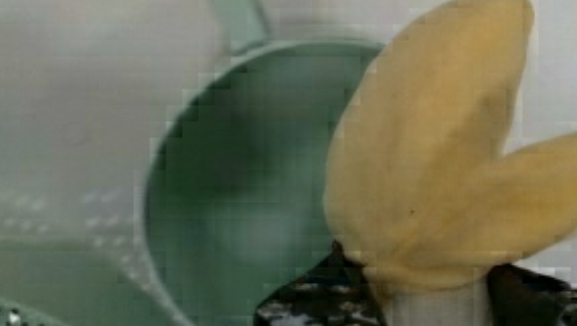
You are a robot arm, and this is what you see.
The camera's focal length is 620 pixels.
What's the distance to the surface at column 132, row 189 from the camera position?
approx. 0.287 m
Say how far the surface at column 233, row 233 is from the surface at column 543, row 203.
approx. 0.169 m
The surface at column 543, row 203 and the surface at column 17, row 120: which one is nearer to the camera?
the surface at column 543, row 203
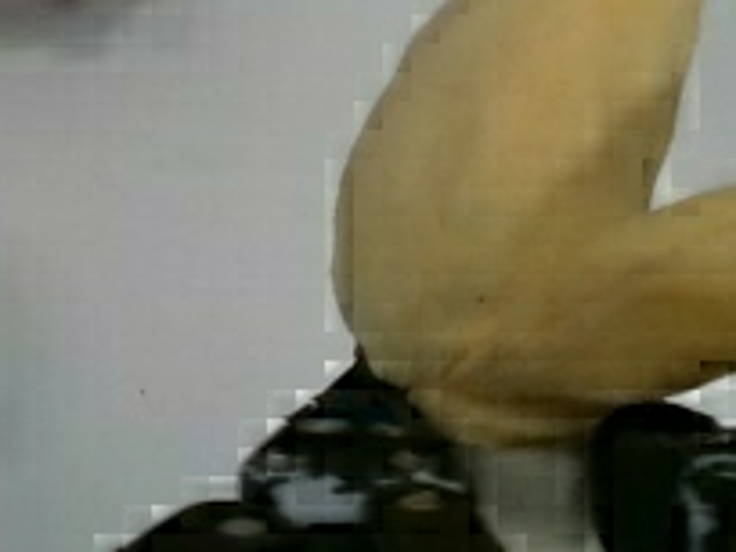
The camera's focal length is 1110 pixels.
What's the distance to the surface at column 297, row 254 from the camera position?
approx. 0.504 m
Say how far the surface at column 676, row 276 is from the surface at column 297, row 254.
approx. 0.367 m
The surface at column 70, row 138 and the surface at column 420, row 445: which one is nearer to the camera?
the surface at column 420, row 445
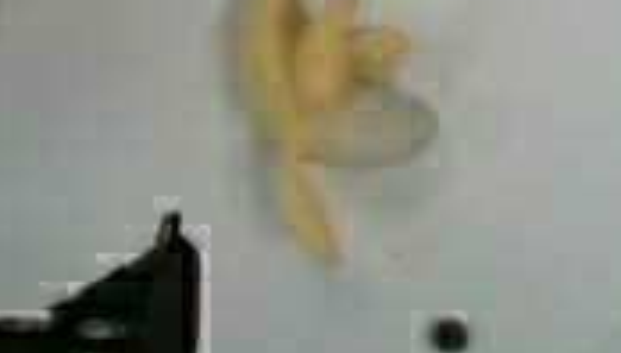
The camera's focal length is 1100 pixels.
What's the distance to the surface at column 351, row 279 from the camera position?
approx. 0.498 m
Say how far the surface at column 397, row 194 is from the surface at column 358, row 347.
approx. 0.070 m
